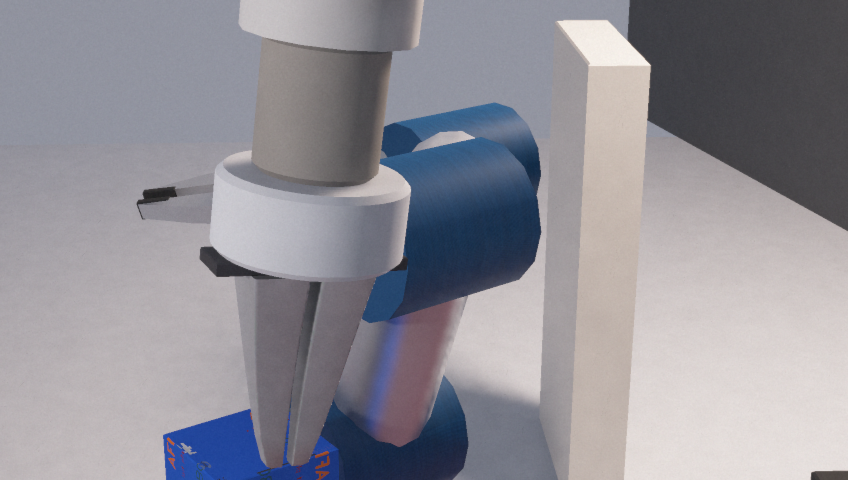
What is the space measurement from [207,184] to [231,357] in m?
2.336

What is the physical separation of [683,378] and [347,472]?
2560 mm

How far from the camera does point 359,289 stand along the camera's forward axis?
1.892 feet

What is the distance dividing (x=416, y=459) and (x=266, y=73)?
455 millimetres

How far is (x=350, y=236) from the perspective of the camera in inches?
21.10

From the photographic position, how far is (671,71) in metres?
5.379

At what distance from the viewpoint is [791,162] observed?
4.636 m

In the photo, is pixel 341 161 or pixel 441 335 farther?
pixel 441 335

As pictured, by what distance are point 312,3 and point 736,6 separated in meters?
4.571

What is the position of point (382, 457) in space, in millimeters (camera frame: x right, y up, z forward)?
(-28, -147, 918)

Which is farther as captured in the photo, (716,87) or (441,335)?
(716,87)

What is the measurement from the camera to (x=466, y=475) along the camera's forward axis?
291.2cm

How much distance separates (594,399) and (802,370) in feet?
3.066

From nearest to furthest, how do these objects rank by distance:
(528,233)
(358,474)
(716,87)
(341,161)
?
(341,161) < (528,233) < (358,474) < (716,87)

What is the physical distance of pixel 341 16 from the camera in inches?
20.17

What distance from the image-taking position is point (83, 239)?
4.259 meters

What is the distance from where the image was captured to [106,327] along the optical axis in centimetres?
362.8

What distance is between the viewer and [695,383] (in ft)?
10.936

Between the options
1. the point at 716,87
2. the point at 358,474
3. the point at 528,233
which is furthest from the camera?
the point at 716,87

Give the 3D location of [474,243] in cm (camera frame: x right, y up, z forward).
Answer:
(3.0, -0.2, 82.0)

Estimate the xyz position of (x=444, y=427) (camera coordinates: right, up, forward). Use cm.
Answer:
(1.4, -13.1, 94.9)

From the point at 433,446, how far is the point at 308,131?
1.485ft

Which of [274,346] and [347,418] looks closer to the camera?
[274,346]
